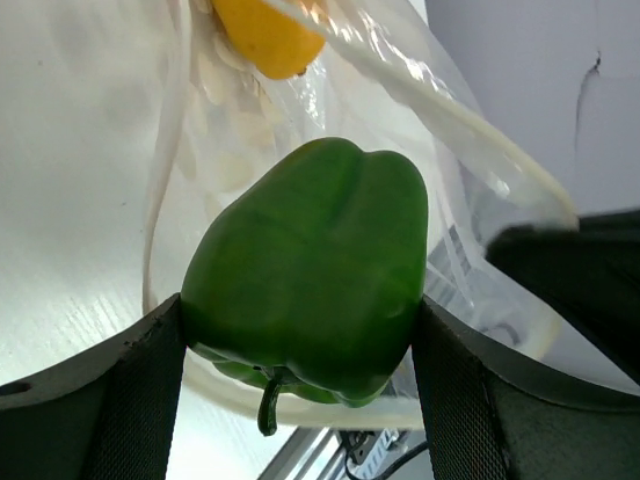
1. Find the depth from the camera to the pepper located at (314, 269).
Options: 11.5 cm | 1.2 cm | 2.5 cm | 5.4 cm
11.5 cm
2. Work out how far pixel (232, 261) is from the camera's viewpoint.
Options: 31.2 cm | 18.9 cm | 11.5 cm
11.5 cm
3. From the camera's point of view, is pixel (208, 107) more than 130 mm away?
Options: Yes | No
Yes
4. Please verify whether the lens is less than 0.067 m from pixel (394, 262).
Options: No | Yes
No
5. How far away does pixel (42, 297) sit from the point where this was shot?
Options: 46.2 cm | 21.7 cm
21.7 cm
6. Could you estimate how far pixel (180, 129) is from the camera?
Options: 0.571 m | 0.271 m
0.271 m
